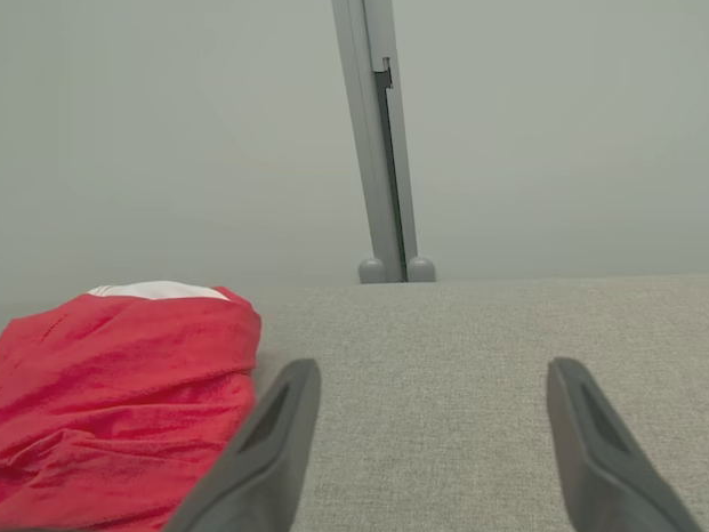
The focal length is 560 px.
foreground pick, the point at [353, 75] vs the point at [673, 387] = point at [673, 387]
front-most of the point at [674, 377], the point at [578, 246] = point at [674, 377]
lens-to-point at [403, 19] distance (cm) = 67
